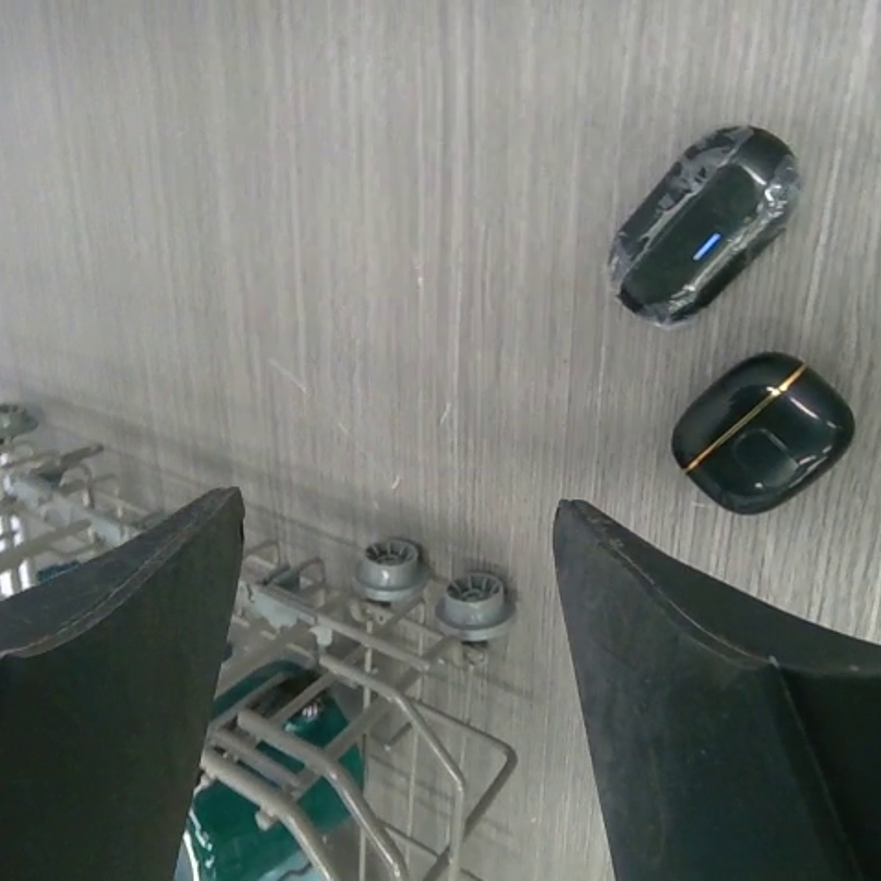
The distance from the camera to the translucent dark oval case @ x=769, y=424 is 225 mm.
The translucent dark oval case @ x=769, y=424 is approximately 50 mm in width.
Edge to edge, the black charging case @ x=725, y=199 spans 37 mm.
